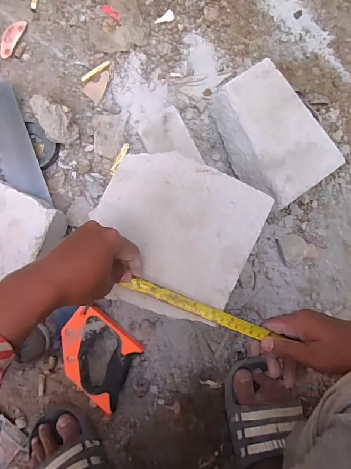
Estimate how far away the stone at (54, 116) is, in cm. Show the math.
Edge pixels: (37, 94), (68, 144)
Real span: about 9.6 cm
Apparent span = sqrt((68 - 37)^2 + (144 - 94)^2) = 59 px
Focal length: about 350 px
Depth = focal length * real span / apparent span = 350 * 9.6 / 59 = 56.9 cm
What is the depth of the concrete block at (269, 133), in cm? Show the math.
Edge pixels: (227, 82), (308, 190)
Real span: about 21.4 cm
Apparent span = sqrt((308 - 227)^2 + (190 - 82)^2) = 135 px
Depth = focal length * real span / apparent span = 350 * 21.4 / 135 = 55.5 cm
